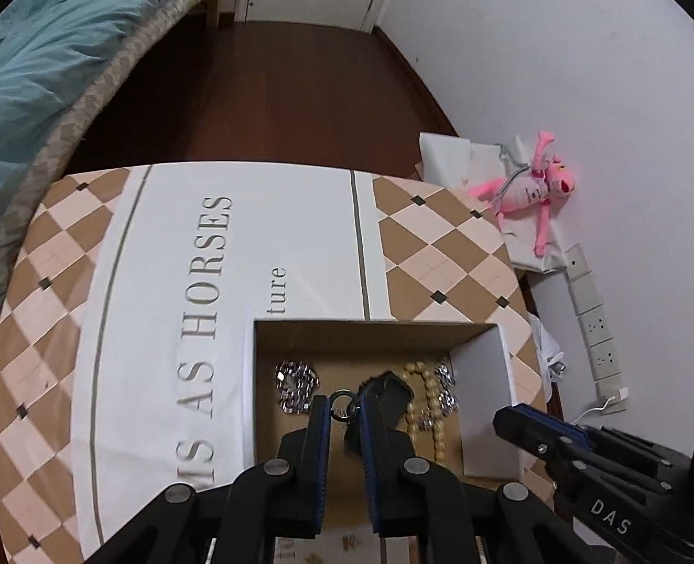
[request] The pink plush toy at <529, 189> closer than the open cardboard box at <481, 383>? Format: JSON
[reply] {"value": false}
[request] Work out how much farther the spot at pixel <470, 182> lies from the camera than the spot at pixel <289, 398> does. Measure in mm. Format: JSON
[reply] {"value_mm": 591}
[request] Say the depth of the spot at pixel <392, 389>. Measure in mm. Format: JSON
[reply] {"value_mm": 199}
[request] Estimate, in the real 3D scene, the distance from the cloth at <141, 305> to the pink plush toy at <529, 189>. Measure in mm. Format: JSON
[reply] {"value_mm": 847}
